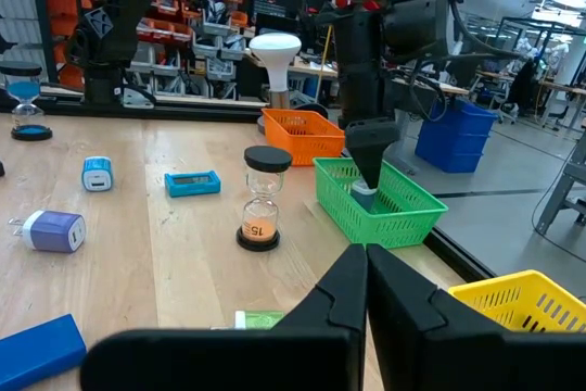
Input: tcp to the blue rectangle located at (41, 352) along the approach axis, how far
Output: Along where the gripper points, the separation between its tips and the blue rectangle located at (41, 352) is 2.8 in.
Input: fingertips—the black cap located at (268, 159) distance?
Output: The black cap located at (268, 159) is located 9.6 in from the end effector's fingertips.
Input: Is the blue rectangle located at (41, 352) on the left or right of the gripper as seen in the photo?
Output: Relative to the gripper, the blue rectangle located at (41, 352) is on the left.
